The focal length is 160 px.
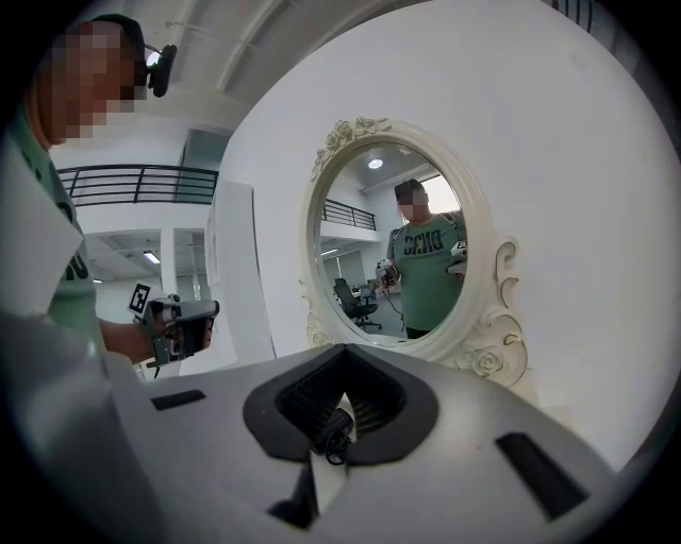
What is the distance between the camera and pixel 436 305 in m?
0.33

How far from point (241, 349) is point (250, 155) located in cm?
147.9

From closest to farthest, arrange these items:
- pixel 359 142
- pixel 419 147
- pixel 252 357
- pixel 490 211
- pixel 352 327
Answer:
1. pixel 490 211
2. pixel 419 147
3. pixel 359 142
4. pixel 352 327
5. pixel 252 357

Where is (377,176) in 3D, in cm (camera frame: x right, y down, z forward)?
(9.4, -25.9, 41.2)

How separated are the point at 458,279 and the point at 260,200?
108.2cm

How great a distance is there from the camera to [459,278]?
0.28m

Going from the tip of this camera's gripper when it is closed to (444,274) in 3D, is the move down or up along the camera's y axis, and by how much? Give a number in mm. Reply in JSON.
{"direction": "up", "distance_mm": 40}

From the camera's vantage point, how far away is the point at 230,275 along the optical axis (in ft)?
2.86

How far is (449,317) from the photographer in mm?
295

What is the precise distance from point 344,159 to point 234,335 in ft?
3.52

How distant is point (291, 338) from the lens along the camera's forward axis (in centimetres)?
74.5

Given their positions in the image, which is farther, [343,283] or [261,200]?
[261,200]

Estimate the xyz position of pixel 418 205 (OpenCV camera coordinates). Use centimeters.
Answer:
(17.5, -14.8, 34.2)

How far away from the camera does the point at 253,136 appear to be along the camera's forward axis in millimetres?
1049

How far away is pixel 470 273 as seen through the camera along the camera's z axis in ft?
0.82

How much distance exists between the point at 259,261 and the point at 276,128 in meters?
0.85

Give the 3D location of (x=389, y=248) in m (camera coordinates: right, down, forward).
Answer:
(0.122, -0.055, 0.416)

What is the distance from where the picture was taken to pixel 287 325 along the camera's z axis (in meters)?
0.75

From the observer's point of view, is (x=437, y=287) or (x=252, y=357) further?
(x=252, y=357)

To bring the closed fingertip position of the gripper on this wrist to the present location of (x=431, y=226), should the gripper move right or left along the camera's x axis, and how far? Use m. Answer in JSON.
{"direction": "right", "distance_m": 0.202}

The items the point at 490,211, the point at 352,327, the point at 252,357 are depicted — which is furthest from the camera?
the point at 252,357

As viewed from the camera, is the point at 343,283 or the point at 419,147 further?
the point at 343,283

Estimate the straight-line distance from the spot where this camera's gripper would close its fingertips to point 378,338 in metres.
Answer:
0.38

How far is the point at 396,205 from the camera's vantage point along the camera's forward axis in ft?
1.28

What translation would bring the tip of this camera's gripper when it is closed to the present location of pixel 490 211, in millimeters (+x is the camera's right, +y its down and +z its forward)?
(261, -152, 107)

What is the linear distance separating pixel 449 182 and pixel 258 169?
1170 millimetres

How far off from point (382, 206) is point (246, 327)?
1008mm
